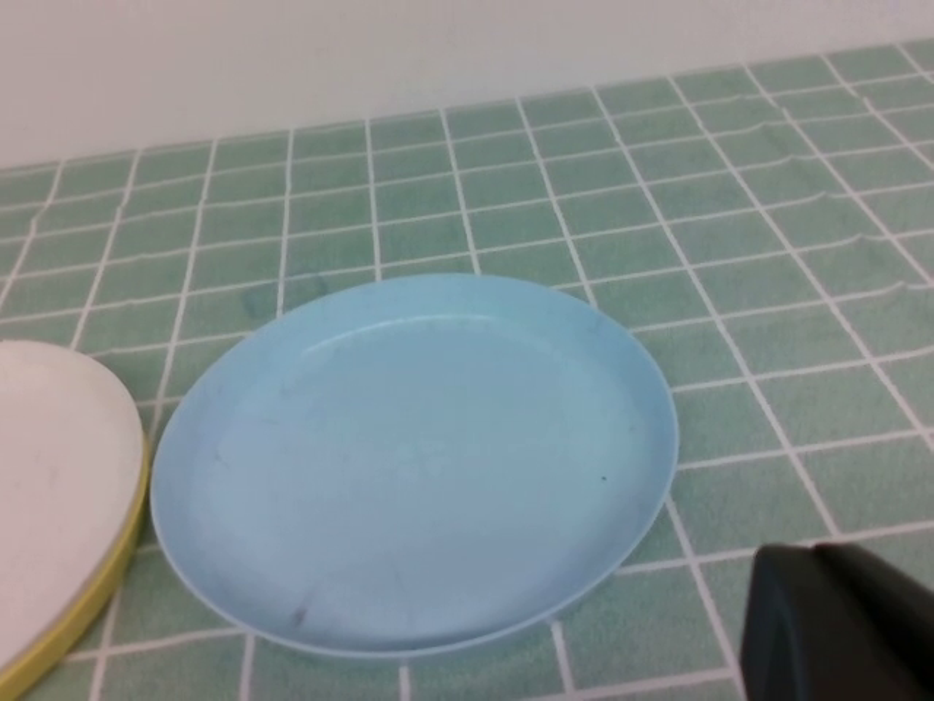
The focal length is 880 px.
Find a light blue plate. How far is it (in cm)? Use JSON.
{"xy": [416, 462], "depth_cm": 33.4}
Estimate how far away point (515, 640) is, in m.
0.278
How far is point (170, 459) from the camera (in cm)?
33.1
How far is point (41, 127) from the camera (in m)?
0.516
